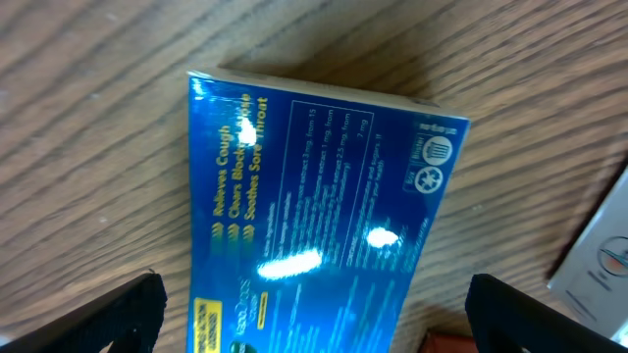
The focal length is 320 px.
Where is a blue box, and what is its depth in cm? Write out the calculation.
Position in the image: (324, 160)
Endpoints: (191, 211), (435, 213)
Size in the image = √((435 − 191)² + (213 − 211)²) = 244 px
Real size ≈ 7.8 cm
Distance = focal length × real size / size in the image = 320 × 7.8 / 244 = 10.2 cm
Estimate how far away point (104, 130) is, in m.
0.12
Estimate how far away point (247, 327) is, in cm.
12.0
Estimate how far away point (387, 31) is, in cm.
10.9
